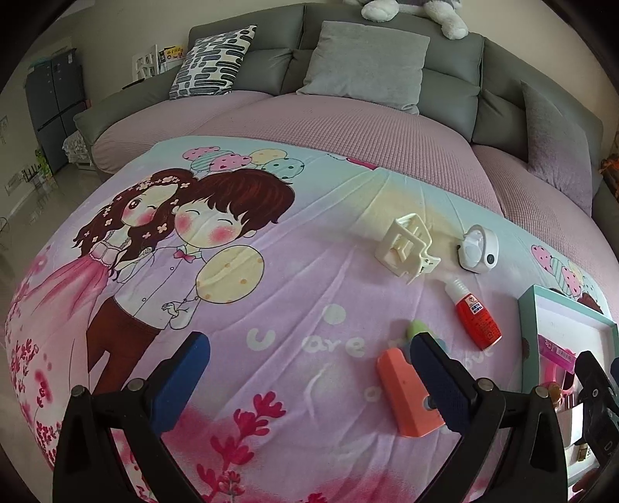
Query: Can you tell me which is farther away, the white wristband near (477, 249) or pixel (454, 418)?
Result: The white wristband near (477, 249)
Query: I need to know: is the orange-and-green toy near (406, 394) over 6.2 centimetres from the camera?
Result: Yes
Query: What is the true 3D distance from the white wristband near (477, 249) to the orange-and-green toy near (406, 394), in centimeters?
Result: ~19.0 centimetres
Query: Can you measure pixel (168, 296) to the red glue bottle near (477, 315), in centimeters?
Result: ~27.8 centimetres
